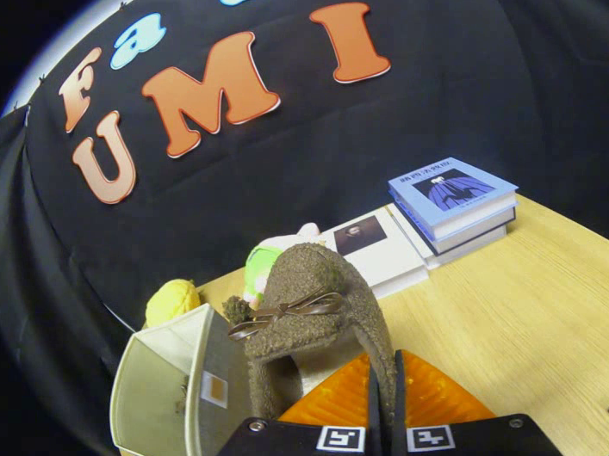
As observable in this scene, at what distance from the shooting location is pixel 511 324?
263 millimetres

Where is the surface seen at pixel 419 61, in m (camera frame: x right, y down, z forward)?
(0.281, -0.555, 0.626)

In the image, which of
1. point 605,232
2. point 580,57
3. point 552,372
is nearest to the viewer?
point 552,372

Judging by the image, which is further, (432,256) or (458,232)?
(432,256)

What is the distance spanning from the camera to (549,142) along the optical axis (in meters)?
0.593

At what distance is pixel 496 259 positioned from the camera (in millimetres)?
374

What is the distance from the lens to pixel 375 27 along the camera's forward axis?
585 mm

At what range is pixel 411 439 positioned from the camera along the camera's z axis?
55 mm

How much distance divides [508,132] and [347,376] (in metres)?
0.956

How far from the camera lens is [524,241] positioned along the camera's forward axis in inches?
14.64

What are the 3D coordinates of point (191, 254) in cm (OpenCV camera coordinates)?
(-38.6, 9.4, 89.7)

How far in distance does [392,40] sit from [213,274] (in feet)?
3.282

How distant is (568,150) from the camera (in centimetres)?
54.6

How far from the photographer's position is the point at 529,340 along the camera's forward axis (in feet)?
0.750

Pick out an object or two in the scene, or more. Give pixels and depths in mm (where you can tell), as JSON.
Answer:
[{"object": "storage box", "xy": [173, 388]}, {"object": "white book", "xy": [380, 253], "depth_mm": 493}, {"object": "yellow toy", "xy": [171, 302], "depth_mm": 615}, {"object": "wooden tabletop", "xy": [562, 318], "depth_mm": 220}, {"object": "brown shoe", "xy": [314, 302]}]

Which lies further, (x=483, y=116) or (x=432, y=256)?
(x=483, y=116)

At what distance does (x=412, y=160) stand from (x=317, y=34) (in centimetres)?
51.6

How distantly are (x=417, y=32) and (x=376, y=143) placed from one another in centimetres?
42.4
